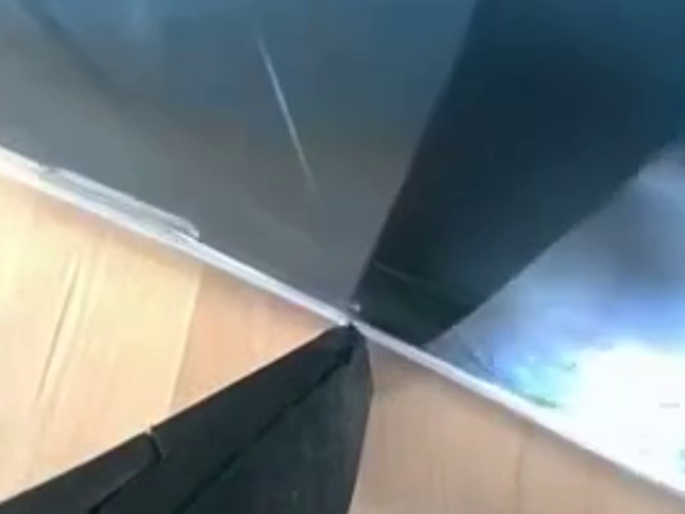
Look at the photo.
At what distance from the camera does the surface at <117, 422> appear?
Its depth is about 11.1 cm.
What's the depth of the surface at <391, 383> in this frame?
About 10.9 cm from the camera.
In three-dimensional space, how far apart are the surface at <495, 463> and the surface at <316, 349>?
My estimate is 2.8 cm.
